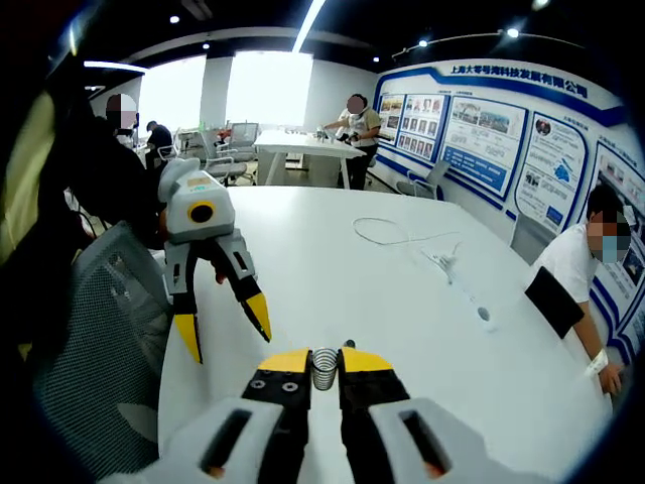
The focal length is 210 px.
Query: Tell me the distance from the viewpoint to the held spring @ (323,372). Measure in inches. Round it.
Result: 4 in.
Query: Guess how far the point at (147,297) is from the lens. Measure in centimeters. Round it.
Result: 24 cm.
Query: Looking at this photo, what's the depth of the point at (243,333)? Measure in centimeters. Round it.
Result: 28 cm.
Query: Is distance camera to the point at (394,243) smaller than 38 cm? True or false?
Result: False.
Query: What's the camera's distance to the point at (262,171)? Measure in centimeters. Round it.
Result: 259 cm.
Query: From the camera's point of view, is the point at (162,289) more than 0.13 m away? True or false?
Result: True.
